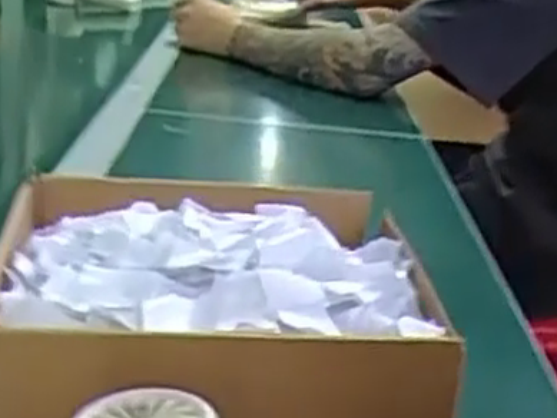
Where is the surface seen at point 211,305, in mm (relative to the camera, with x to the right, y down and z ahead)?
(-29, 41, 438)

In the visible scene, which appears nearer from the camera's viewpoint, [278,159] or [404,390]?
[404,390]

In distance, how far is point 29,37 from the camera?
83.74 inches

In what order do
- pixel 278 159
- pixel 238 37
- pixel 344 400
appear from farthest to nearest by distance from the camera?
pixel 238 37 → pixel 278 159 → pixel 344 400

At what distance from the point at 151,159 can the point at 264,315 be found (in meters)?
0.631

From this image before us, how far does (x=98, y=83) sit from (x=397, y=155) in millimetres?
1167

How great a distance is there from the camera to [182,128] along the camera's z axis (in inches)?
40.69

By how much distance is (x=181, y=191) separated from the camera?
59.1 cm

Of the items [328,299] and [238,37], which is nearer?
[328,299]

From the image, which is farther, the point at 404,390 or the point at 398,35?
the point at 398,35

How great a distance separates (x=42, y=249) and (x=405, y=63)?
81.9 cm

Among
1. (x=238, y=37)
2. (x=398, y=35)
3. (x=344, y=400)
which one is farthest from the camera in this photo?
(x=238, y=37)

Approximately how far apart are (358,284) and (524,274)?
91.7 cm

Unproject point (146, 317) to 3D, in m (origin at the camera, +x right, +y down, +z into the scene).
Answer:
(-0.055, 0.045, 0.424)

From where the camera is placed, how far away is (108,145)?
1.266 meters

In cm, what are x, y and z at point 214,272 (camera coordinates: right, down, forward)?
(-2.9, 2.8, 45.5)

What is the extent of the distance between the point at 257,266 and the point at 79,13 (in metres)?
1.471

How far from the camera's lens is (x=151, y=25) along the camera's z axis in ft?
6.897

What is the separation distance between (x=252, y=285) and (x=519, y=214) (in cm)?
91.6

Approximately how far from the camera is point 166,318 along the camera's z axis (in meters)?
0.429

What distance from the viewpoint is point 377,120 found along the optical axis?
1123 millimetres

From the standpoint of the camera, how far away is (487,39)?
1.307 metres

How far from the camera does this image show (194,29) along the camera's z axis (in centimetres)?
145.8
